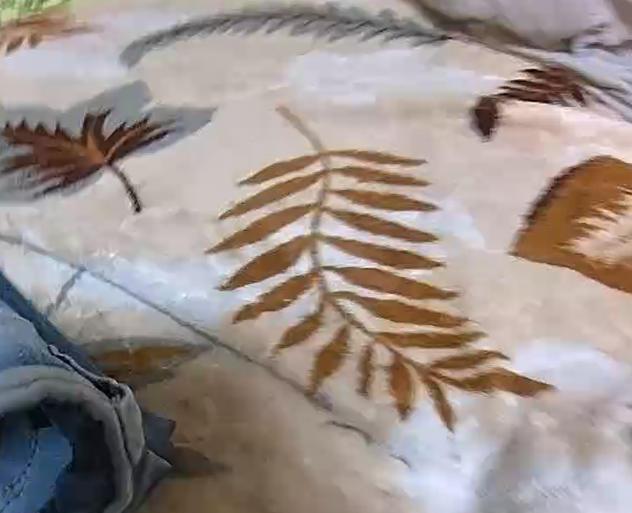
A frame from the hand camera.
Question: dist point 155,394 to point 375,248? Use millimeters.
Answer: Just about 116 millimeters.

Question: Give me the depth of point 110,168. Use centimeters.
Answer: I'd say 27.5 centimeters.

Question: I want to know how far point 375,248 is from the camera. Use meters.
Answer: Roughly 0.249 meters.

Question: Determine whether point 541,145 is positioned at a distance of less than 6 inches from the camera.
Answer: No.

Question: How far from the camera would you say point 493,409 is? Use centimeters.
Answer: I'd say 20.2 centimeters.

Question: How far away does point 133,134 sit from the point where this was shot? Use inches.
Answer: It's 11.5 inches away.

